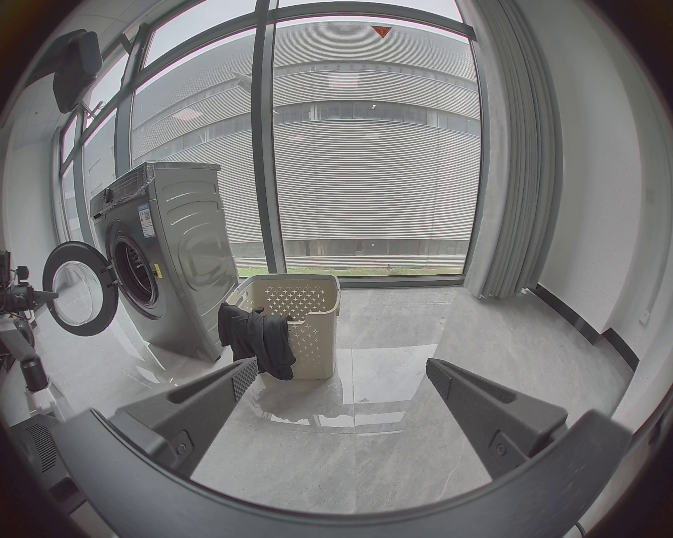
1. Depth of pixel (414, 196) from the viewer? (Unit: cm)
112.5
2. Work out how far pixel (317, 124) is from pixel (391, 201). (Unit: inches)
27.2
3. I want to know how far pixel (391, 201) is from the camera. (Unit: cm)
115.0
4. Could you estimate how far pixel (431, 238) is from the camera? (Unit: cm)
124.8
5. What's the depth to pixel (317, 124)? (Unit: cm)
94.2
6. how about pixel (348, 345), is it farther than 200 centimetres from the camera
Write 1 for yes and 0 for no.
0
